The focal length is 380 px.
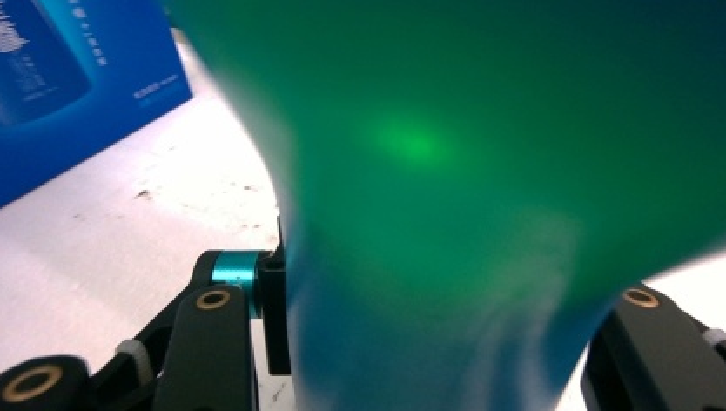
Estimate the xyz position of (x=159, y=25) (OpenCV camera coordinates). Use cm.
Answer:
(-17.5, -15.5, 32.3)

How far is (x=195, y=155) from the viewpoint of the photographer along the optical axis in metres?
0.302

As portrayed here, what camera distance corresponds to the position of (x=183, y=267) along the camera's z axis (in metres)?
0.218

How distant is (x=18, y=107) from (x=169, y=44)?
130mm

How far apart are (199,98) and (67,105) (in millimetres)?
119

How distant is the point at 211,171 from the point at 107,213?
7.4 cm

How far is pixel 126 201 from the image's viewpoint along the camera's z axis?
0.862ft

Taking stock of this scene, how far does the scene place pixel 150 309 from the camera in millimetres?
198

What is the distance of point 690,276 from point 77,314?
332 millimetres

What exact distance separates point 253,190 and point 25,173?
164 millimetres

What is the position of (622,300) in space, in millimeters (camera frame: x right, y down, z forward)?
(51, 19, 73)

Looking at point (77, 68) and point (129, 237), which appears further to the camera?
point (77, 68)

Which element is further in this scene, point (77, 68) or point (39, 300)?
point (77, 68)

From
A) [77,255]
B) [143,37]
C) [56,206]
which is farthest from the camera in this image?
[143,37]

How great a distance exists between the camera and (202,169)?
288mm

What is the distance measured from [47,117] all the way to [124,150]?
0.054 meters

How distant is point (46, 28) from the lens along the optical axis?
0.826 feet

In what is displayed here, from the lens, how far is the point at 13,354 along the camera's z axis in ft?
0.592

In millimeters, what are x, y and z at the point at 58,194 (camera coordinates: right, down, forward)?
(-220, -8, 270)

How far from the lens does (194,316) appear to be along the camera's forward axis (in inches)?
2.68

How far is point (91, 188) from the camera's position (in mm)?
273

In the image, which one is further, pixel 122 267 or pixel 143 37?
pixel 143 37

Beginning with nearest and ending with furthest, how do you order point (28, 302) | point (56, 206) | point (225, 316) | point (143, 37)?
point (225, 316), point (28, 302), point (56, 206), point (143, 37)
